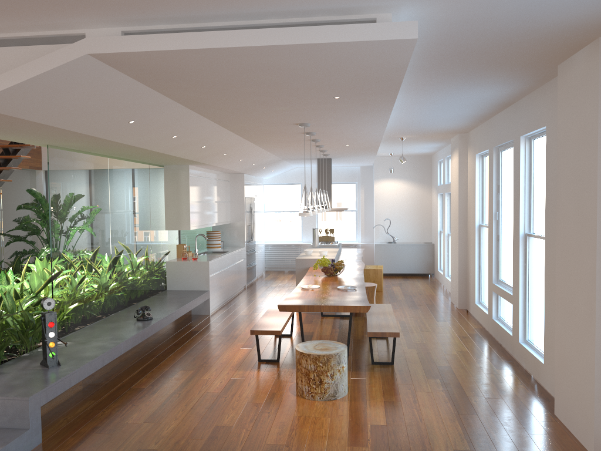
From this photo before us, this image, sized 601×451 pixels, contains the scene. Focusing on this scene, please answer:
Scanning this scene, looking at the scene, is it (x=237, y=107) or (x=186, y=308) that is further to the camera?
(x=186, y=308)

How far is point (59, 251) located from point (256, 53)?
3.32 metres

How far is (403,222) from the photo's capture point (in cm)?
1199

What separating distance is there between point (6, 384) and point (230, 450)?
1755 mm

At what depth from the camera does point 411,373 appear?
200 inches

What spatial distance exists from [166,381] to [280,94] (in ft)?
9.47

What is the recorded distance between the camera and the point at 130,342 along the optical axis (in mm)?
5141

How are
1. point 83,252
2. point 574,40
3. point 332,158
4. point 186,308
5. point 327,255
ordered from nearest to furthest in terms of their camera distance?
point 574,40, point 83,252, point 186,308, point 327,255, point 332,158

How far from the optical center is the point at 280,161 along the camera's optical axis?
409 inches

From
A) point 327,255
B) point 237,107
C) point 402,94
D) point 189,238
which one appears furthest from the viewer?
point 189,238

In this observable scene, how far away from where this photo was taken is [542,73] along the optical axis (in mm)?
4204

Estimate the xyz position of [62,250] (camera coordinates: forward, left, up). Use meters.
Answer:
(5.19, 2.37, -0.25)

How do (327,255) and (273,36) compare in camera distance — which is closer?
(273,36)

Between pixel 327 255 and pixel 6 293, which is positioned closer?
pixel 6 293

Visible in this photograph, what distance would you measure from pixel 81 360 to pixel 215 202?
16.8 feet

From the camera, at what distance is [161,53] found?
2.89m

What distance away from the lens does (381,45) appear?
2.80 meters

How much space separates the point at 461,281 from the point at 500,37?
5358mm

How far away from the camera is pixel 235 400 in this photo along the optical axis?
445 cm

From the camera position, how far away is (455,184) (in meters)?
8.24

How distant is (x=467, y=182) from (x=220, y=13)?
235 inches

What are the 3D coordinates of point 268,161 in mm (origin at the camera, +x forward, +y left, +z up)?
(9713, 597, 1199)

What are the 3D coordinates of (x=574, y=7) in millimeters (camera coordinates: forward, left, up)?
(2768, -1456, 1160)
